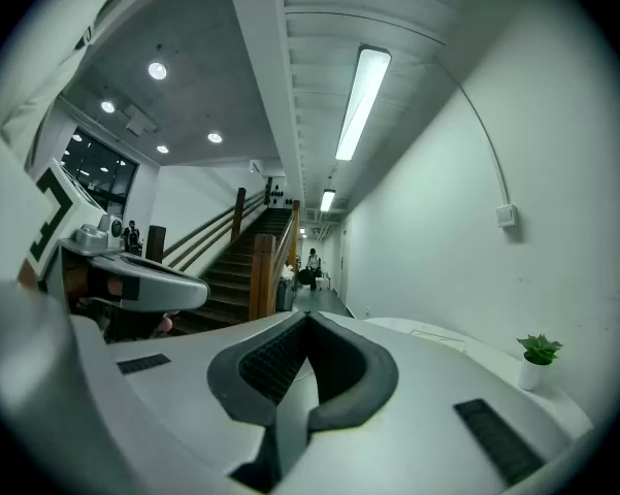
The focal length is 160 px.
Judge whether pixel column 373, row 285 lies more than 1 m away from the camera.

Yep.

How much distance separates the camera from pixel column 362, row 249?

Around 2.58 m.

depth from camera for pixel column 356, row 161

Roughly 2.15 m.

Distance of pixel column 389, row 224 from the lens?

Pixel column 389, row 224 sits about 1.66 m away.

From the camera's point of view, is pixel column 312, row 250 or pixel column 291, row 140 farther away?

pixel column 312, row 250

